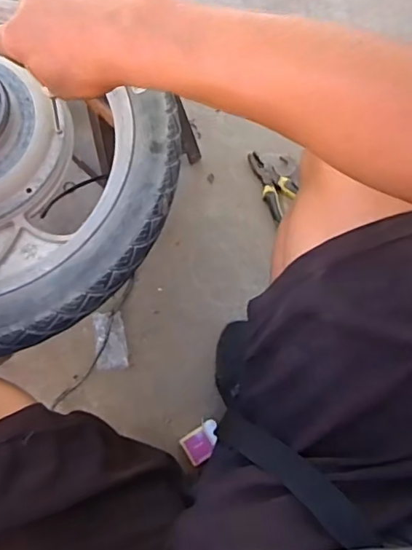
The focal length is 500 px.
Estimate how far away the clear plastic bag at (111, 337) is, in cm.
75.9
